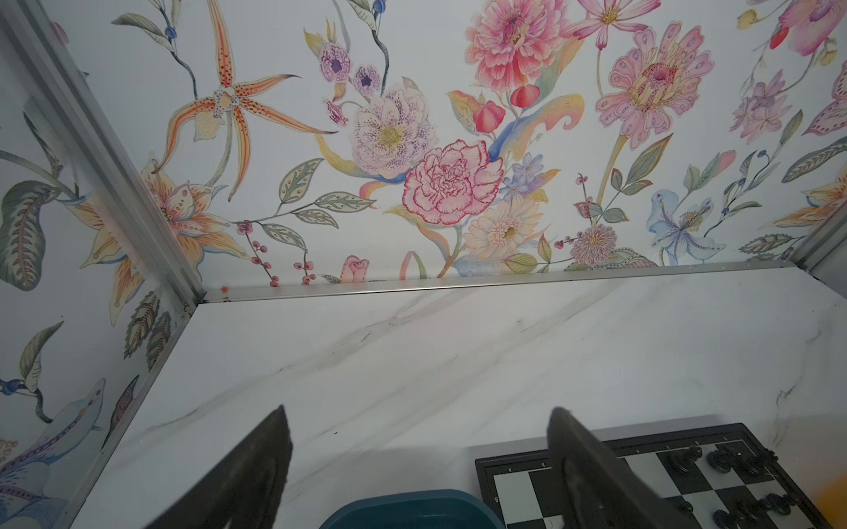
With the teal oblong plastic bin at x=428, y=509 and the square black-and-silver chessboard at x=516, y=478 compared, the object at the greater distance from the fingertips is the square black-and-silver chessboard.
compared to the teal oblong plastic bin at x=428, y=509, the black pawn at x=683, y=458 is more to the right in this shot.
